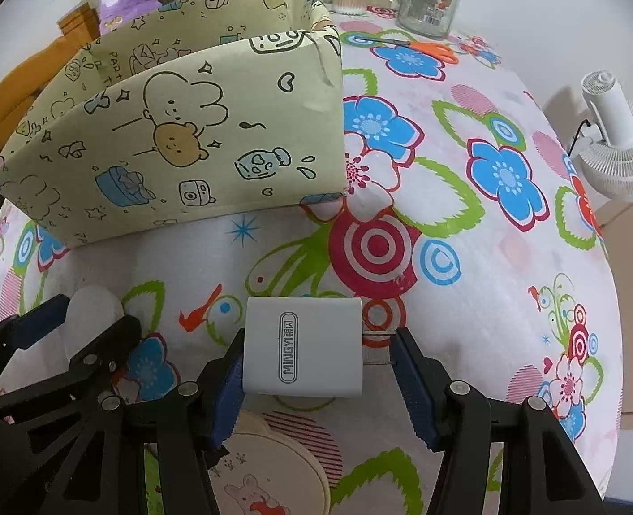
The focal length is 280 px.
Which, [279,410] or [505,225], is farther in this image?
[505,225]

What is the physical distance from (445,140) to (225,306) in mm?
191

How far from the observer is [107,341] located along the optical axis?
0.095 metres

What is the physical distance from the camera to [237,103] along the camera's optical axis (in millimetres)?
81

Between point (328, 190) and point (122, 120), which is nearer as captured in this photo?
point (122, 120)

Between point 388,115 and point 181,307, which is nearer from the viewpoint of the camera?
point 181,307

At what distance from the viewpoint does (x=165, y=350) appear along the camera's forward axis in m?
0.127

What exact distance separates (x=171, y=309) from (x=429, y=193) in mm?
169

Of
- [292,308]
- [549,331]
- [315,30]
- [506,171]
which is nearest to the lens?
[315,30]

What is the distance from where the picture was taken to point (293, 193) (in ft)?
0.443

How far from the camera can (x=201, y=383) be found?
0.252ft

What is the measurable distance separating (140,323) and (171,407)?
0.302 ft

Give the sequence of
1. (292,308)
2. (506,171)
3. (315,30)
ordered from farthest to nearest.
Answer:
(506,171), (292,308), (315,30)

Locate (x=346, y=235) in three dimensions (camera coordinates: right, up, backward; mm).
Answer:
(16, 12, -151)

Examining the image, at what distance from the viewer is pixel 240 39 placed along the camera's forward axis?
0.536 ft

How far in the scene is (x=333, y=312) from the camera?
102 mm

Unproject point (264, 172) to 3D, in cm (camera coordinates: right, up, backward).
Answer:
(-2.3, 3.8, -11.8)

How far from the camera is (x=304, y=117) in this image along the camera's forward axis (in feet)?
0.302

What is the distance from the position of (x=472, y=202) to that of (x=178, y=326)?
0.194 meters

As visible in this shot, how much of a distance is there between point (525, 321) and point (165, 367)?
0.210 meters

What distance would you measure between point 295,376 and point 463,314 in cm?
9.7

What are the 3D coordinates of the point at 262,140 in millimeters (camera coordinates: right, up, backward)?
(-21, 46, -100)

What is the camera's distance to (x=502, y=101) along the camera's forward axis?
0.214 metres
